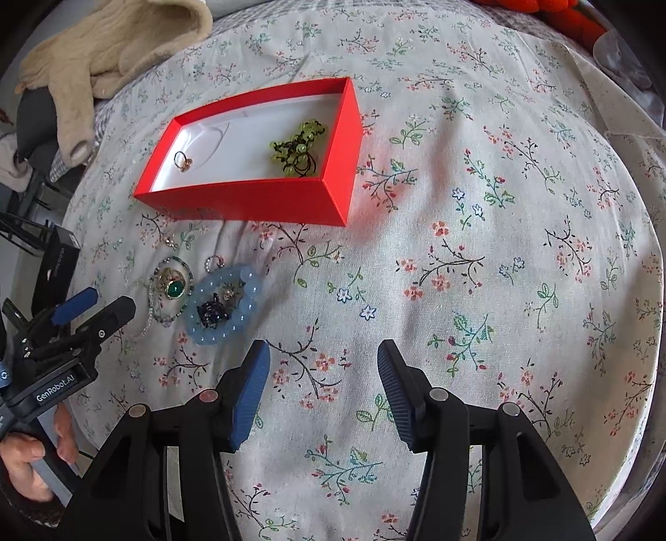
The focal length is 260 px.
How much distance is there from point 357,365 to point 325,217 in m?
0.094

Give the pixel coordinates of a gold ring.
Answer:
[183,161]

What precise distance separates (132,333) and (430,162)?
0.305 metres

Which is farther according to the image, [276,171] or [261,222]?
[261,222]

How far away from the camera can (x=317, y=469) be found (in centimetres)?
12.7

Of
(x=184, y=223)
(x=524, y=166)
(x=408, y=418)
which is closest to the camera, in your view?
(x=408, y=418)

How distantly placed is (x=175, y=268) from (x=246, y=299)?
9.3 centimetres

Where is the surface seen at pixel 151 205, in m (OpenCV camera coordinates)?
(-0.158, -0.069, 0.186)

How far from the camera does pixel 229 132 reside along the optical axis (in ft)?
0.585

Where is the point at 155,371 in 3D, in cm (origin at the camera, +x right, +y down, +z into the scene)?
(-14.9, 7.9, 17.8)

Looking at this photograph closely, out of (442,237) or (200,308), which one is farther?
(200,308)

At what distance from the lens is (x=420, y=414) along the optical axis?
2.69 inches

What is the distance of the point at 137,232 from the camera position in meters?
0.221

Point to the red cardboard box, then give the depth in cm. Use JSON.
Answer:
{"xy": [250, 200], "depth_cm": 15.2}

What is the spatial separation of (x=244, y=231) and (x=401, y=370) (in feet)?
0.511

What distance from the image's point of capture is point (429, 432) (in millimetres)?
63

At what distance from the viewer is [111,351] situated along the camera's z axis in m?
0.195

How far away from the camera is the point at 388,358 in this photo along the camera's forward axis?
3.89 inches

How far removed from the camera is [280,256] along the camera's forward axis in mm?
171
